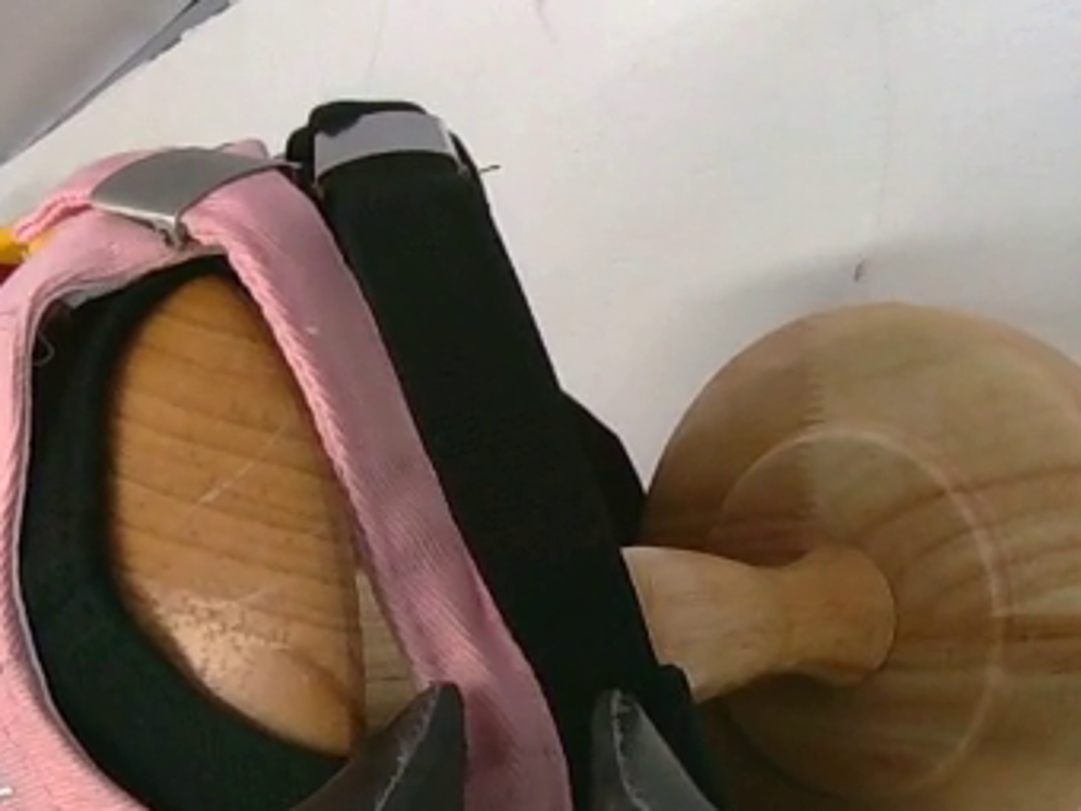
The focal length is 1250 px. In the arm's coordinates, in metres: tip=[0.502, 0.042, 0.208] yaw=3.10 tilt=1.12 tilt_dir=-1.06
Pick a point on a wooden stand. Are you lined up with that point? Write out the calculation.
Wooden stand: at (914, 574)
Going straight down, the gripper lands at: (526, 717)
Error right in the picture ~ -0.053 m, ignoring height (the point only appears right of the landing spot because of the viewpoint)
Error up in the picture ~ 0.017 m
Picture right, in the arm's axes = (cos(yaw), sin(yaw)) = (cos(3.10), sin(3.10)) = (-0.999, 0.042)
Picture up, in the arm's axes = (-sin(yaw), cos(yaw)) = (-0.042, -0.999)
Move = error right * picture right + error up * picture up = -0.053 * (-0.999, 0.042) + 0.017 * (-0.042, -0.999) = (0.052, -0.019) m
Target = tip + move = (0.502, 0.042) + (0.052, -0.019) = (0.554, 0.023) m
Length of the move = sqrt(0.052**2 + (-0.019)**2) = 0.055 m
Lined up (within 0.02 m)? 0.055 >= 0.02, so no
